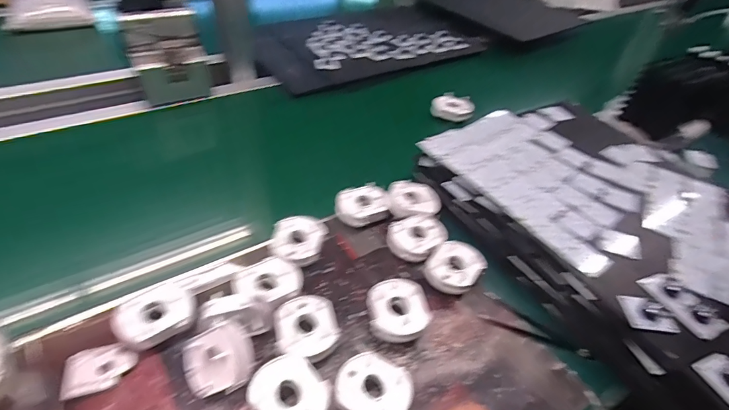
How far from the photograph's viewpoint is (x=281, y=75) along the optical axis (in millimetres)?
894

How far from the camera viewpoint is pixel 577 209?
1.843ft

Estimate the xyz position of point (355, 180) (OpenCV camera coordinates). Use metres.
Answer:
(-0.021, -0.058, 0.978)

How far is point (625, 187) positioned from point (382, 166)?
476 mm

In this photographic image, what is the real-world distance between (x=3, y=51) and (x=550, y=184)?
1.64 meters

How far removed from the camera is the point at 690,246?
538 millimetres

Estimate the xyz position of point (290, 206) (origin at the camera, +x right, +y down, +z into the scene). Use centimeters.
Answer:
(-19.3, 0.4, 105.8)

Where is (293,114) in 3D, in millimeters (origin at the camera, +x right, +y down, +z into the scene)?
(-163, -209, 935)

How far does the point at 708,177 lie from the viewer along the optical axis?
2.539 feet

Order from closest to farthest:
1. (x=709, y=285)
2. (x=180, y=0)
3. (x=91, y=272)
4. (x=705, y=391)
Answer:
(x=705, y=391)
(x=709, y=285)
(x=180, y=0)
(x=91, y=272)

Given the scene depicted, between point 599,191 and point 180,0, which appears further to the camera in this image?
point 180,0

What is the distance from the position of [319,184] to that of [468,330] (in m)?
0.61

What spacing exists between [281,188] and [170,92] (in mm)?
354

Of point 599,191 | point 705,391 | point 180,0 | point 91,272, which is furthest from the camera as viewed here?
point 91,272

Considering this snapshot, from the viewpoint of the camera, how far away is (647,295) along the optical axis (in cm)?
46.8

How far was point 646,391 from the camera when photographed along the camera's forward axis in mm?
429

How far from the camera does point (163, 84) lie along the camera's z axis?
75.6cm

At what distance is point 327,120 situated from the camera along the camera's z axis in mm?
926

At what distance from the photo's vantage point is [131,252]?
1.02 metres

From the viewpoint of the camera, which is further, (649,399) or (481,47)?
(481,47)

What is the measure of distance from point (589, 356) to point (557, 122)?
0.41 meters

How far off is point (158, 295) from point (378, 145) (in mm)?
570

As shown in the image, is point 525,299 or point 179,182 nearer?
point 525,299
